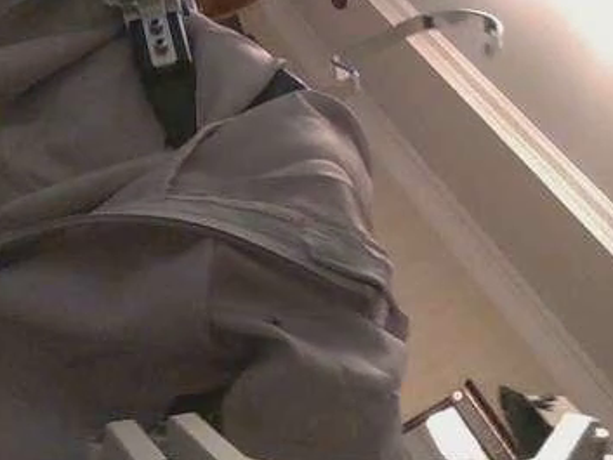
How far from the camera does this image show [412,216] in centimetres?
393.9

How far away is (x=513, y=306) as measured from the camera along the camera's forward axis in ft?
11.50

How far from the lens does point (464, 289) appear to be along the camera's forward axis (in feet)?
11.98

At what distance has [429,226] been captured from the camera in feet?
12.72

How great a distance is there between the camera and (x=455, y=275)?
12.127 ft

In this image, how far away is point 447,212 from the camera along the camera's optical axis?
12.626 feet

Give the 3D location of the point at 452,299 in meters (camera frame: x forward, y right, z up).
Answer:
(3.642, 0.791, -0.377)

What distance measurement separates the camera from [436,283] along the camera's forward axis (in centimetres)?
370.4

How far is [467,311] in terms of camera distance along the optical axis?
3.59 m

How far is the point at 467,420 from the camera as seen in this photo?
3348mm
